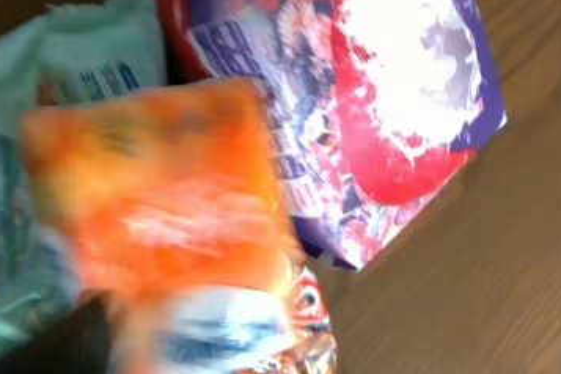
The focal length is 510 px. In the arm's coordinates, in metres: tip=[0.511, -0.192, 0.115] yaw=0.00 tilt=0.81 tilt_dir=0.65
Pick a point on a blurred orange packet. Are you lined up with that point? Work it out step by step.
Blurred orange packet: pixel (162, 228)
Where the gripper would land, going straight down: (220, 277)
Offset right in the picture ≈ -0.015 m
Offset up in the picture ≈ 0.013 m
Picture right, in the arm's axes = (cos(yaw), sin(yaw)) = (cos(0.00), sin(0.00)) = (1.000, 0.000)
Picture up, in the arm's axes = (-sin(yaw), cos(yaw)) = (0.000, 1.000)
Move = offset right · picture right + offset up · picture up = -0.015 · (1.000, 0.000) + 0.013 · (0.000, 1.000) = (-0.015, 0.013) m
Target = tip + move = (0.511, -0.192) + (-0.015, 0.013) = (0.496, -0.179) m
Distance to move = √((-0.015)² + 0.013²) = 0.01985 m
Lined up (within 0.02 m)? 0.01985 < 0.02, so yes
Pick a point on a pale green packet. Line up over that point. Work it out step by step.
Pale green packet: pixel (60, 79)
Where the gripper would land, going straight down: (220, 277)
Offset right in the picture ≈ -0.032 m
Offset up in the picture ≈ 0.051 m
Picture right, in the arm's axes = (cos(yaw), sin(yaw)) = (cos(0.00), sin(0.00)) = (1.000, 0.000)
Picture up, in the arm's axes = (-sin(yaw), cos(yaw)) = (0.000, 1.000)
Move = offset right · picture right + offset up · picture up = -0.032 · (1.000, 0.000) + 0.051 · (0.000, 1.000) = (-0.032, 0.051) m
Target = tip + move = (0.511, -0.192) + (-0.032, 0.051) = (0.479, -0.141) m
Distance to move = √((-0.032)² + 0.051²) = 0.060 m
Lined up to begin with (within 0.02 m)? 0.060 ≥ 0.02, so no
